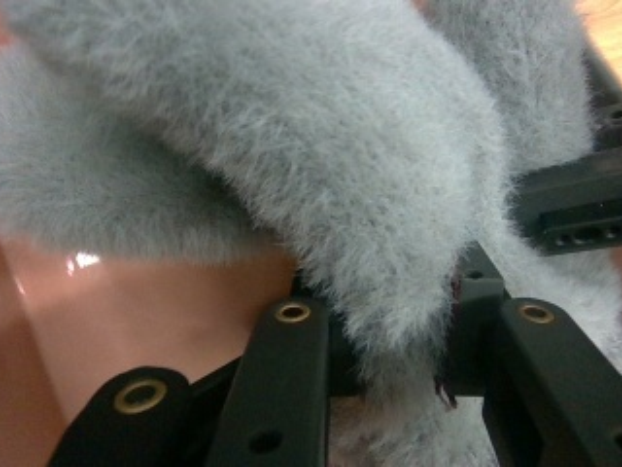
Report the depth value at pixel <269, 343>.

The camera is 6.5 cm from pixel <269, 343>.

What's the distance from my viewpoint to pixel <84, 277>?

Pixel <84, 277> sits about 17.5 cm away.

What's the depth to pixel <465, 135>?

It's roughly 8.5 cm from the lens.

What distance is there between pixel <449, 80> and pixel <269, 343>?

That's roughly 6.3 cm.

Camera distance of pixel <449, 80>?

8.5 cm from the camera.

